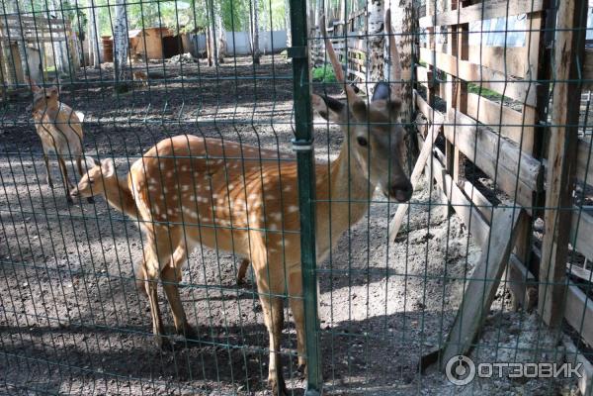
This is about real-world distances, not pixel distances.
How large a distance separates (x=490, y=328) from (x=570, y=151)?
132 centimetres

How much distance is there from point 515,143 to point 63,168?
5.19m

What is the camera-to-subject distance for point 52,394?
11.2 feet

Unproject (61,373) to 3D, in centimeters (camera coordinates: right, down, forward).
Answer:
(-161, 120, 364)

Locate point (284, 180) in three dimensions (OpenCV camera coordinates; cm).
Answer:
(-8, -11, 340)

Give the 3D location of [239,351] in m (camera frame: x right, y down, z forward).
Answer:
(-0.42, 1.13, 3.90)

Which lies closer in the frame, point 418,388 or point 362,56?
point 418,388

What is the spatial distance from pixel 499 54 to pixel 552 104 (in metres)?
1.18

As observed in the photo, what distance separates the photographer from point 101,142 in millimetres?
10250

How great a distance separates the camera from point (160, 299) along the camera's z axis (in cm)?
474

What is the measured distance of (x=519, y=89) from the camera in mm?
3551

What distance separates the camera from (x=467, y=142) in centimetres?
491

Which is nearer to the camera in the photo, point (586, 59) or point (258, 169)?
point (586, 59)

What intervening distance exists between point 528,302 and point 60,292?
3951 millimetres

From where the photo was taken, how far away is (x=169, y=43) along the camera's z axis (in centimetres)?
3578

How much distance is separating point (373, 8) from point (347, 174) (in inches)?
180

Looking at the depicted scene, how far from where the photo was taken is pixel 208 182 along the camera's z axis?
3.70 m

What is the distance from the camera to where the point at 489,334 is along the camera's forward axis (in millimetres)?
3510

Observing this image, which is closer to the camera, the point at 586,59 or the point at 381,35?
the point at 381,35

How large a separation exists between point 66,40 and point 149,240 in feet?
4.93

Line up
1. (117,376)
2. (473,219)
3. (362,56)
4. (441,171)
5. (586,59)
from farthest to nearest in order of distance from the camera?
(362,56), (441,171), (473,219), (117,376), (586,59)

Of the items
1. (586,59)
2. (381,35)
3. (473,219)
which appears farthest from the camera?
(473,219)

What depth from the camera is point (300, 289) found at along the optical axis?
11.8 feet
